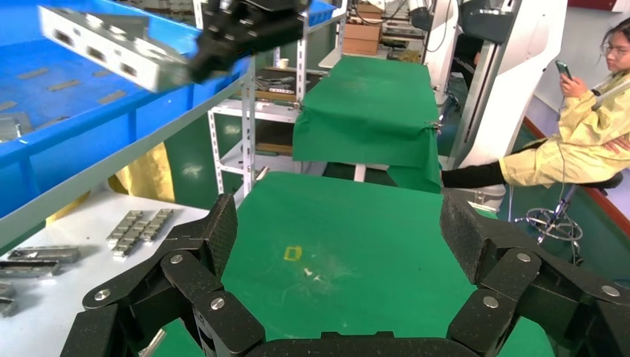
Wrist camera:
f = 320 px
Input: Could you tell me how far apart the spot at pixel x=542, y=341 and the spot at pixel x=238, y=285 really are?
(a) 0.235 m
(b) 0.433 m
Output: b
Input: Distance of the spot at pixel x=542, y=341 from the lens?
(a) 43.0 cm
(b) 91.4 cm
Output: a
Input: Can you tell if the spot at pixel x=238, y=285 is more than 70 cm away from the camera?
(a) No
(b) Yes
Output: a
